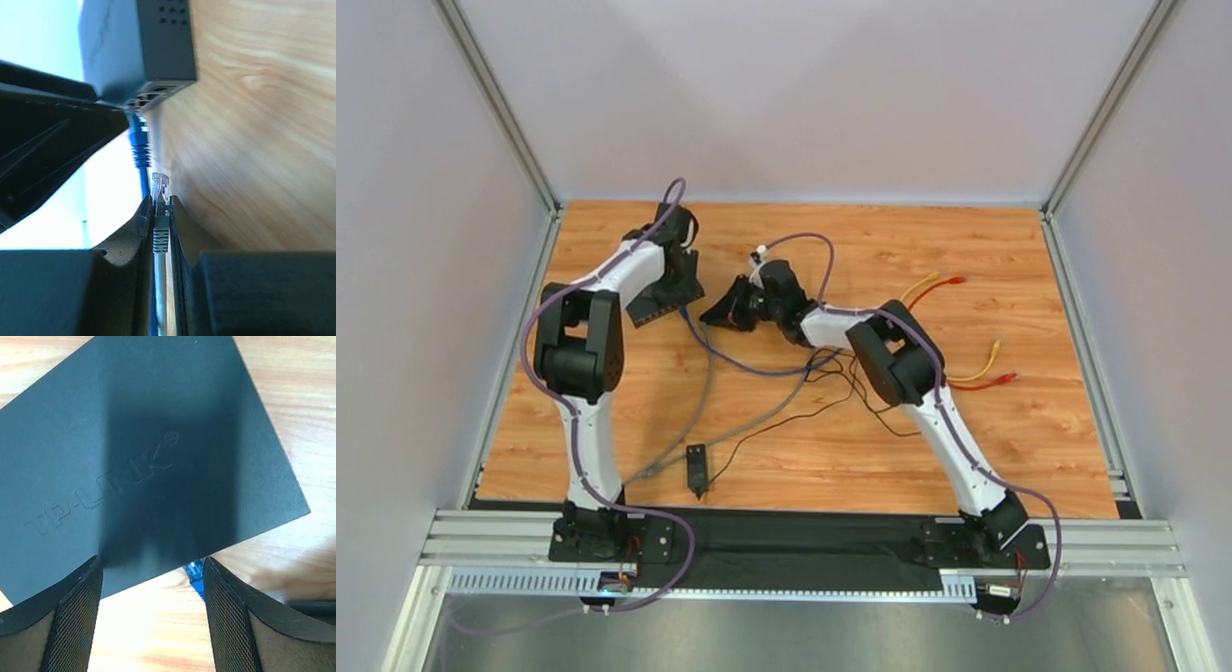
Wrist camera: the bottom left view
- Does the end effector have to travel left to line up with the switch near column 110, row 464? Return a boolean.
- True
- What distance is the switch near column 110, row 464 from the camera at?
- 12.9 cm
